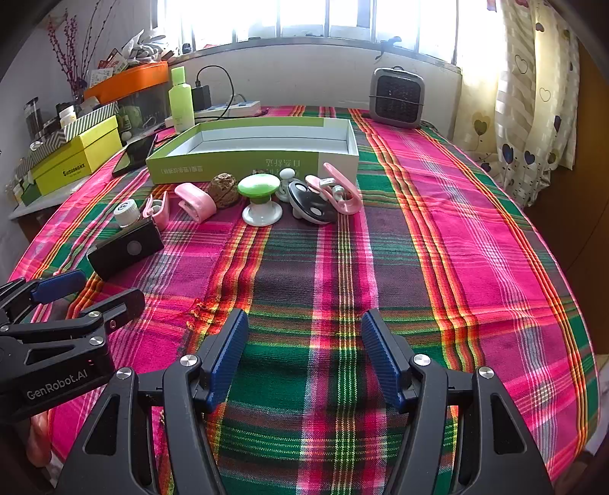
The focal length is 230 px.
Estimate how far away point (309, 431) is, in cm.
8.4
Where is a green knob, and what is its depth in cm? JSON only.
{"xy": [259, 186], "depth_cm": 16.7}
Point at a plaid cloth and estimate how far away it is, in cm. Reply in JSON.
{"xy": [457, 272], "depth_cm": 14.7}
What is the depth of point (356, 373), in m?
0.10
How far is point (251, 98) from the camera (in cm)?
59.5
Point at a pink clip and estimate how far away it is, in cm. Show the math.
Position in the image: (333, 188)
Edge pixels: (326, 200), (346, 178)
Apparent size = √((346 - 326)² + (200 - 178)²) = 30 px
Physical size ≈ 2.4 cm
Depth = focal length · physical size / apparent size = 230 · 2.4 / 30 = 18.4 cm
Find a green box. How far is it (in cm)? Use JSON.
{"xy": [265, 138], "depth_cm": 32.6}
